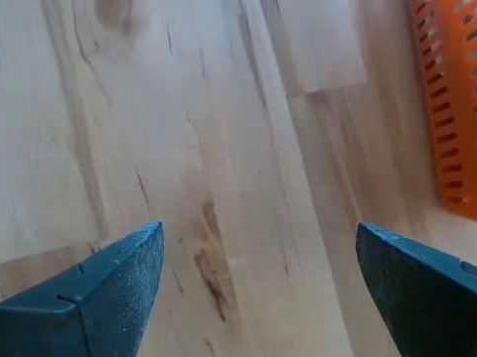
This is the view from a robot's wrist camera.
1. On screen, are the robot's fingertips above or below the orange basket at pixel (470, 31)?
In the shot, the robot's fingertips are below the orange basket at pixel (470, 31).
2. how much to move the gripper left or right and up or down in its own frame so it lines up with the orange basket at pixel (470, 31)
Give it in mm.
Go 81 mm to the right and 66 mm up.
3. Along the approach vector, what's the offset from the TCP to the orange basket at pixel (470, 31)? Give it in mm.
40 mm or so.
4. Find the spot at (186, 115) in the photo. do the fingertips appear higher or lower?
In the photo, the fingertips appear lower than the spot at (186, 115).
